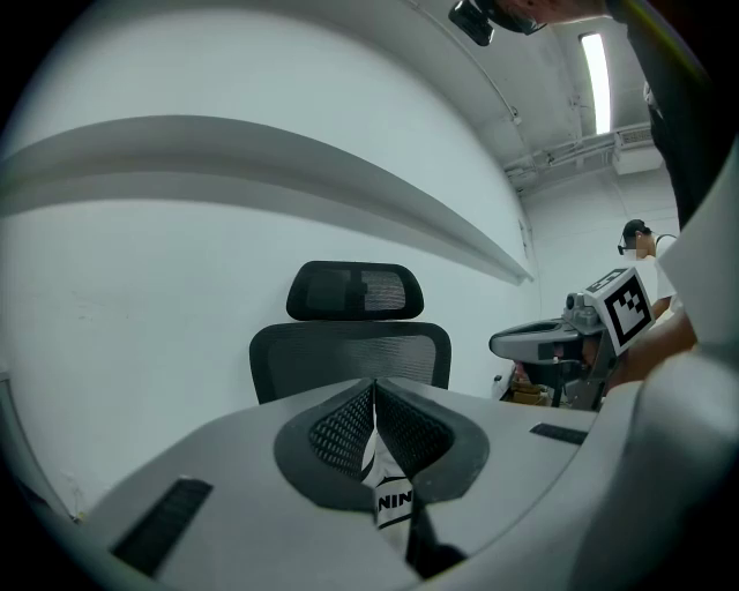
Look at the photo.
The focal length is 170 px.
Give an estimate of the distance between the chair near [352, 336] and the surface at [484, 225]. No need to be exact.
96 cm.
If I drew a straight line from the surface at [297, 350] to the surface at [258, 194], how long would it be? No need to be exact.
44 cm.
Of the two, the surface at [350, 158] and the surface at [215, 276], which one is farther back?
The surface at [350, 158].
